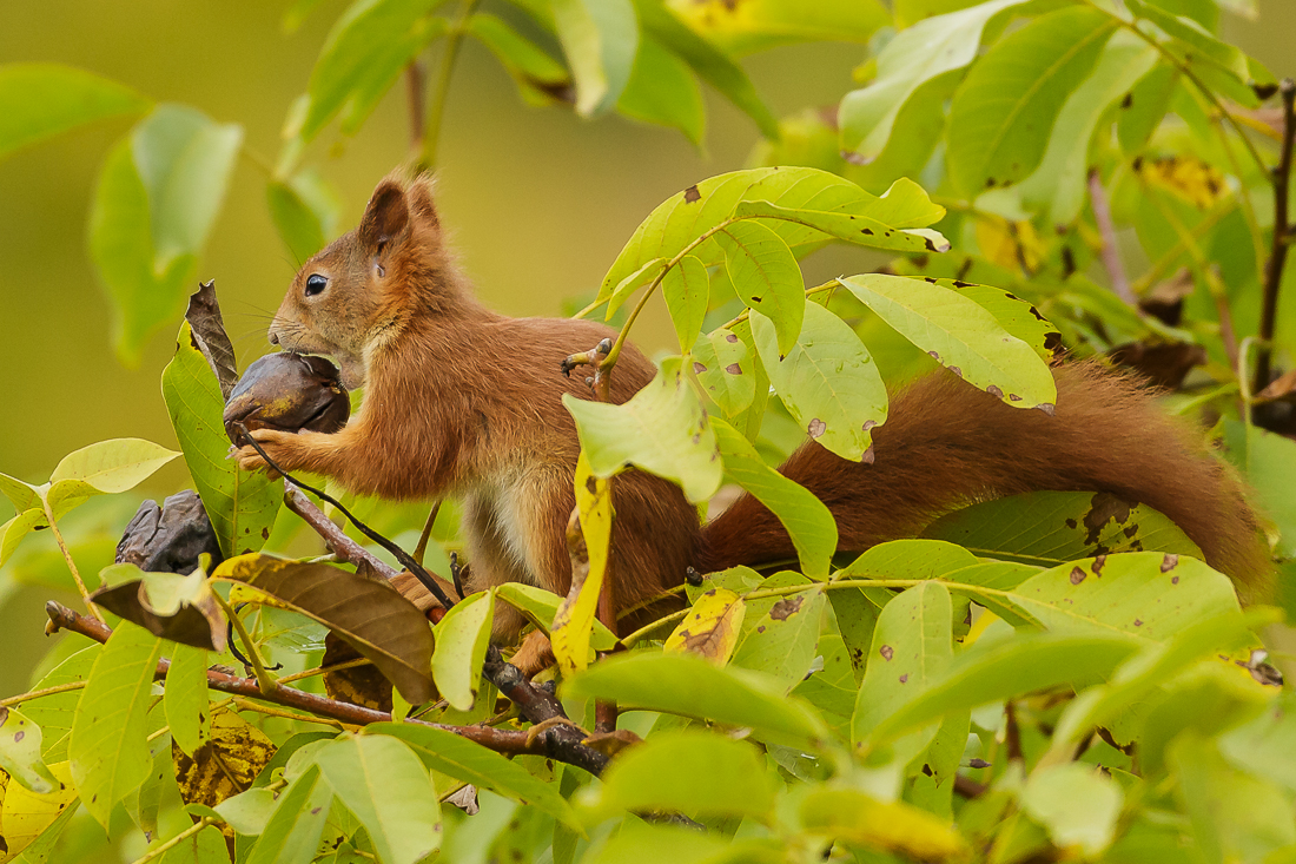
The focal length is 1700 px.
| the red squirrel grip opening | 92 millimeters |
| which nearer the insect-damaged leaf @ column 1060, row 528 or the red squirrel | the insect-damaged leaf |
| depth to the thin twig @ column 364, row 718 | 476 millimeters |
